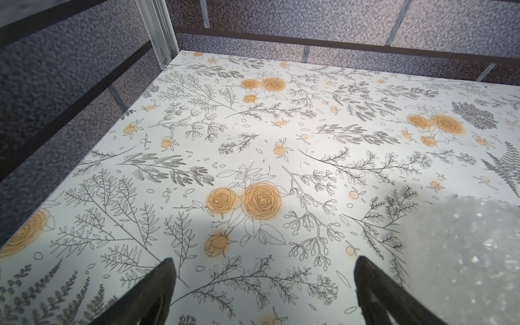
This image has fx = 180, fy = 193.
Q: In 3D, how far are the fingertips from the bubble wrap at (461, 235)? Measure in inches.
A: 4.8 inches
